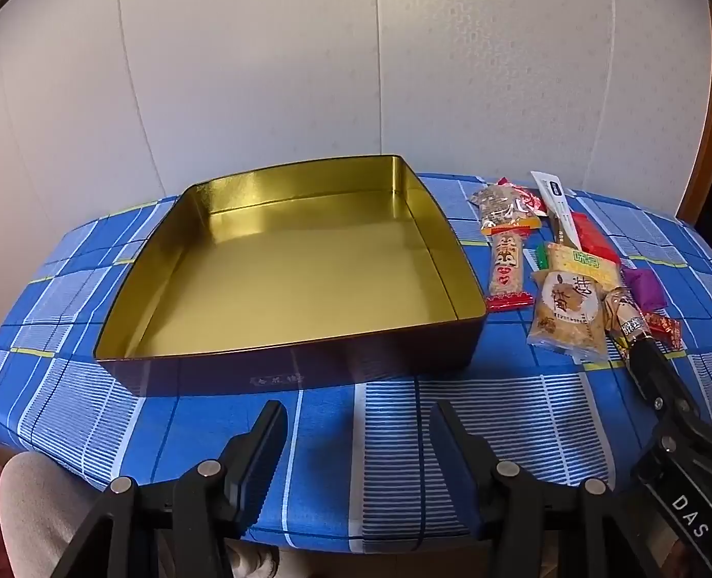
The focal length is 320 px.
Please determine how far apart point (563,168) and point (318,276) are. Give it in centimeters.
Close to 48.3 cm.
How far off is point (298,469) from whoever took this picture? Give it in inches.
Point (298,469) sits about 6.2 in away.
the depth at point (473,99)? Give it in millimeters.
Roughly 388 mm from the viewpoint.
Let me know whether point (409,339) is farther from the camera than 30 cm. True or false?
False.
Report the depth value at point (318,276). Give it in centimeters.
I'd estimate 28.1 cm.
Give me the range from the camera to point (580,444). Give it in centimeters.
Roughly 15.1 cm from the viewpoint.
